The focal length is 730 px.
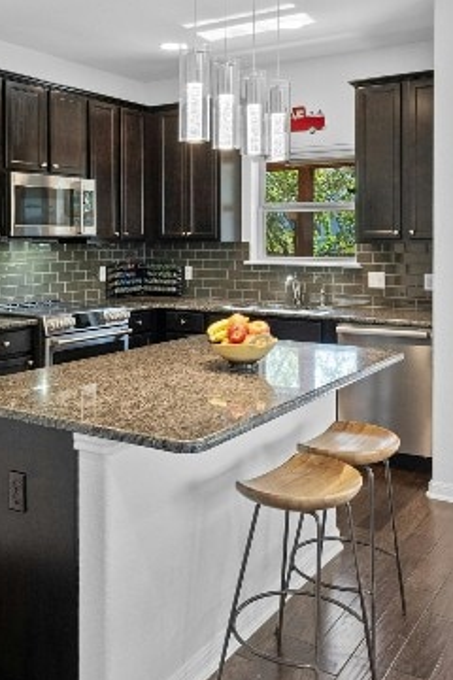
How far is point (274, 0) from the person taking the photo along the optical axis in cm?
403

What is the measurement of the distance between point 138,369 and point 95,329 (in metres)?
2.21

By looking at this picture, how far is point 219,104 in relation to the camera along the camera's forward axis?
2.56 metres

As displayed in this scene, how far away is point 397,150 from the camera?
15.5ft

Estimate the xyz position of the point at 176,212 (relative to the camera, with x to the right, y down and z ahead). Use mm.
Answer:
(-414, -1064, 5904)

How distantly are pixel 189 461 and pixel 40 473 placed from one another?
0.48m

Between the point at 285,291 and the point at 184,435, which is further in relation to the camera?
the point at 285,291

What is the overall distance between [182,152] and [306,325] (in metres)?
1.88

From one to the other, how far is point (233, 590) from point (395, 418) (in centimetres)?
224

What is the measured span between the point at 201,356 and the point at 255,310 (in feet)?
6.66

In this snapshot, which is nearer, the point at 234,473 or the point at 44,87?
the point at 234,473

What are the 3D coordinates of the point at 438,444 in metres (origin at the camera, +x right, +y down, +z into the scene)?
(1.20, 0.57, 4.25)

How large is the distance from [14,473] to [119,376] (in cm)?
57

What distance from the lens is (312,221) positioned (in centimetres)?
563

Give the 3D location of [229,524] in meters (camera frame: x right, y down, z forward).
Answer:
(0.01, 0.64, 2.69)

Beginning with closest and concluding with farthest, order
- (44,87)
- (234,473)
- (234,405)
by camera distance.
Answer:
(234,405) → (234,473) → (44,87)

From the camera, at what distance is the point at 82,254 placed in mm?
5779

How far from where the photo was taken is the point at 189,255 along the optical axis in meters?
6.22

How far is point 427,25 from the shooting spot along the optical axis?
4.53 m

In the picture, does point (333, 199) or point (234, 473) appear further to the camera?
point (333, 199)

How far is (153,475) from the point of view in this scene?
2.23 meters

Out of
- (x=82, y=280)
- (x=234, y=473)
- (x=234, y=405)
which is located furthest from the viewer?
(x=82, y=280)

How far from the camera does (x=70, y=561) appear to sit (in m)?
2.14
